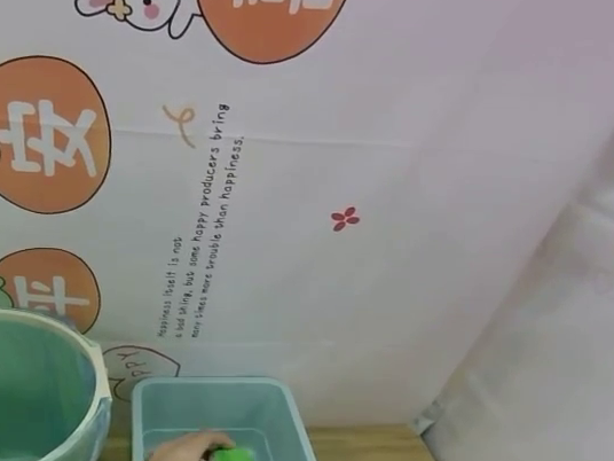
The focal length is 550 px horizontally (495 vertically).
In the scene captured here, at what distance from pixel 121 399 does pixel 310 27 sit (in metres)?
0.555

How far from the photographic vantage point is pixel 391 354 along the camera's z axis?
0.809 m

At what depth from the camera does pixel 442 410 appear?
0.916m

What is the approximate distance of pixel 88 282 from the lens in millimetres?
565

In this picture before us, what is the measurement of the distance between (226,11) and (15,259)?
33.6 centimetres

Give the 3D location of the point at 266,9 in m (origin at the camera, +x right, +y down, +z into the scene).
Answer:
(-0.034, -0.191, 0.453)

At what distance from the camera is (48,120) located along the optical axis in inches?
17.58

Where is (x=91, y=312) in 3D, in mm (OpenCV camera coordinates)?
(-242, 103, 582)

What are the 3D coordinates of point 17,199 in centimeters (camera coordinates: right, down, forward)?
(-27.0, -3.6, 47.7)

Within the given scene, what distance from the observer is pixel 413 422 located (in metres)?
0.929

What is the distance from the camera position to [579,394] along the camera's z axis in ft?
2.292

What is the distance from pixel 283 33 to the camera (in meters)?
0.471

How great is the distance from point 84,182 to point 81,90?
3.69 inches

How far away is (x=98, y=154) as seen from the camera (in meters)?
0.473

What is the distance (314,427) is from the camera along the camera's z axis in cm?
89.1
